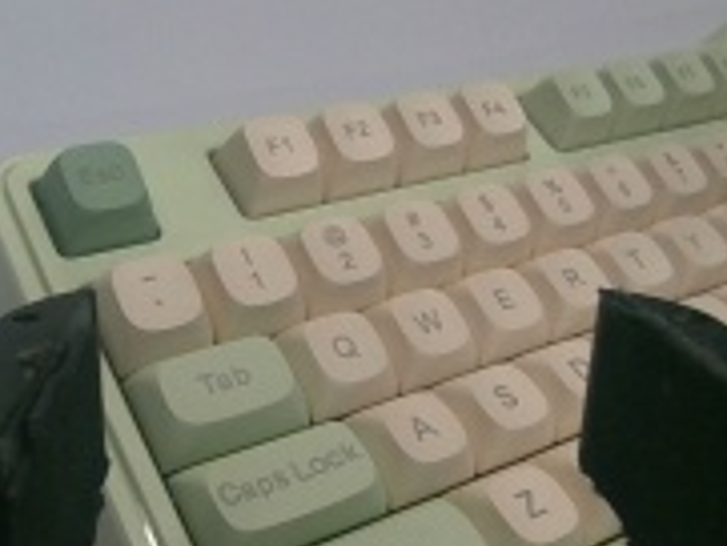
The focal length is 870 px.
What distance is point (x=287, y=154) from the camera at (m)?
The camera is 0.175 m from point (x=287, y=154).
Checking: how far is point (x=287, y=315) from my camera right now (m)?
The camera is 0.155 m from point (x=287, y=315).
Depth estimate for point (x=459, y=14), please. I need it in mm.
Depth: 317 mm.
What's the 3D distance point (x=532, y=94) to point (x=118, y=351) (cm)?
Roughly 12.9 cm.
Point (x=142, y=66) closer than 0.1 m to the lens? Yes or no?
No.
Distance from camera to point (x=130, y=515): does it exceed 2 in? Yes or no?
Yes.
